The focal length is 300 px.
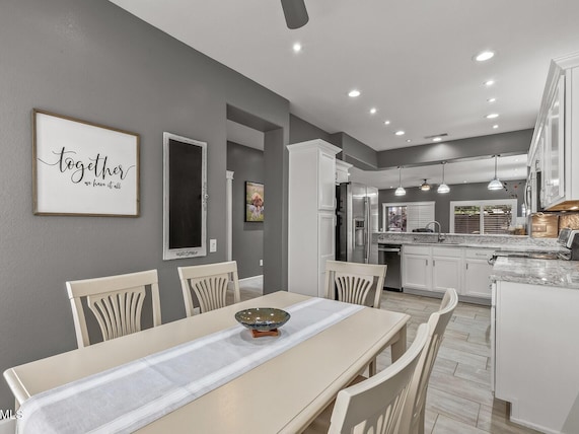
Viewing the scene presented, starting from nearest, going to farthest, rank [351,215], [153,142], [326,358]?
1. [326,358]
2. [153,142]
3. [351,215]

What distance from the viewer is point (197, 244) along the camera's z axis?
255cm

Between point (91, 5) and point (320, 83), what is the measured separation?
2.12 meters

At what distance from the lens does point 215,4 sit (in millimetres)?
2034

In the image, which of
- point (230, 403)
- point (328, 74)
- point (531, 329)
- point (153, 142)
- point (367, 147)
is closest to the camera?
point (230, 403)

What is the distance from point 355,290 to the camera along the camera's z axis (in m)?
2.08

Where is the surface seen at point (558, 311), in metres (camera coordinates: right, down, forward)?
(1.57, 0.56, 1.83)

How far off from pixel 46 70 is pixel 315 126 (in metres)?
3.52

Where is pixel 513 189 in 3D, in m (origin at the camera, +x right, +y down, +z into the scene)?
(7.24, -0.90, 10.01)

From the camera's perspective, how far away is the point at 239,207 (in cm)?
564

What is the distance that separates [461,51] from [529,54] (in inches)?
24.5

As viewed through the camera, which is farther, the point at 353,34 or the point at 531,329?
the point at 353,34

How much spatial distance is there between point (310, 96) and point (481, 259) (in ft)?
11.5

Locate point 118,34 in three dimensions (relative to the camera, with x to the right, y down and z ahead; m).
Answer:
(-1.20, -1.28, 2.03)

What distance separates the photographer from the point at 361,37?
2447 millimetres

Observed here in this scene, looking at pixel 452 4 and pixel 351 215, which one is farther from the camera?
pixel 351 215

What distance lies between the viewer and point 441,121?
4.44 m

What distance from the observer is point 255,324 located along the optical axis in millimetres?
1234

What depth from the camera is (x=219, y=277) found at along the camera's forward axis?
196 centimetres

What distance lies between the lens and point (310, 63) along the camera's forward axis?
112 inches

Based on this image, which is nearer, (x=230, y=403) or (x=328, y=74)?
(x=230, y=403)

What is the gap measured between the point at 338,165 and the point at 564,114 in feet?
9.32

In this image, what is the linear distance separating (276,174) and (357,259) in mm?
2041
